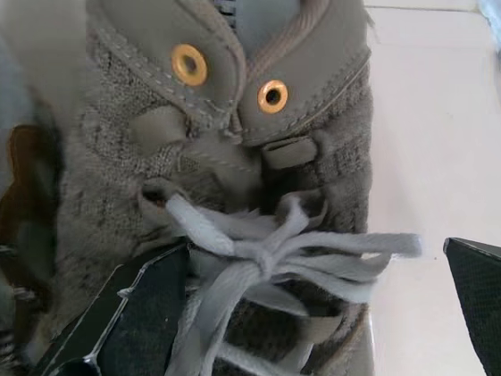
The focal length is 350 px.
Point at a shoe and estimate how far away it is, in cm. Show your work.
Position in the image: (221, 136)
Edge pixels: (59, 214), (366, 214)
Span in pixels = 366 - 59 = 307 px
True span ≈ 8.5 cm
Distance from the camera = focal length × true span / span in pixels = 350 × 8.5 / 307 = 9.7 cm
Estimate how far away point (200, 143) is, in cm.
9.3
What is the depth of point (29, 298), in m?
0.100
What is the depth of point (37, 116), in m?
0.119
